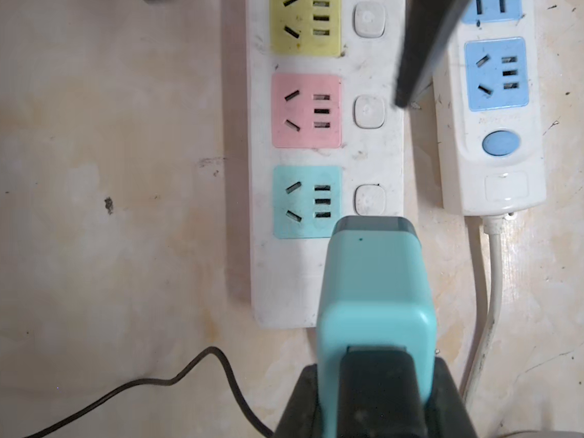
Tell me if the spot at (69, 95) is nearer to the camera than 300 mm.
yes

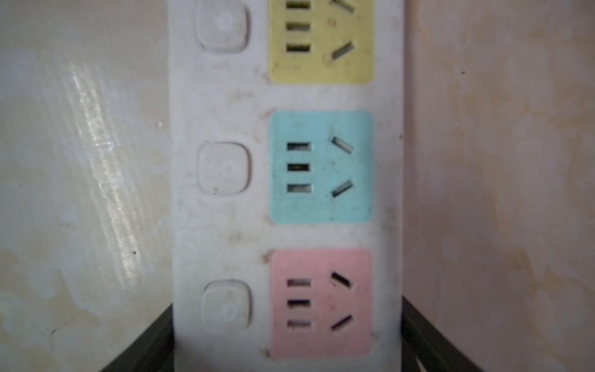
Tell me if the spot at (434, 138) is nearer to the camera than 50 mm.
no

